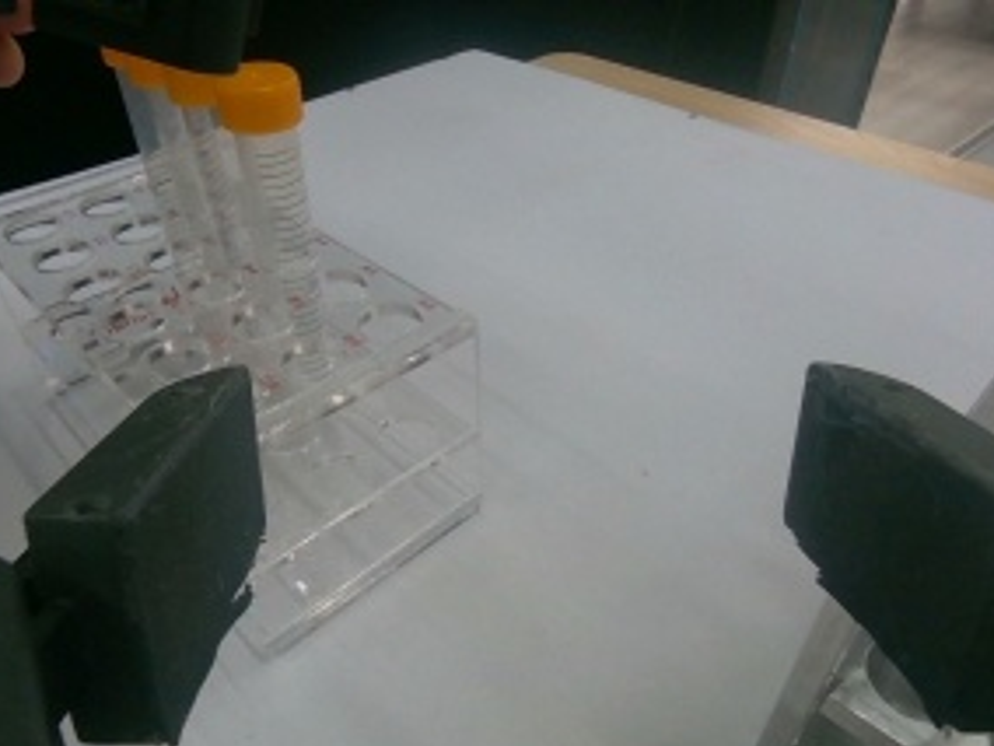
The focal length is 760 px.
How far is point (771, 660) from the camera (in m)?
0.199
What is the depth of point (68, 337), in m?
0.200
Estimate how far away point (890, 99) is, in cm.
239.6
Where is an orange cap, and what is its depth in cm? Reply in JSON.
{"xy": [257, 96], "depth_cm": 18.1}
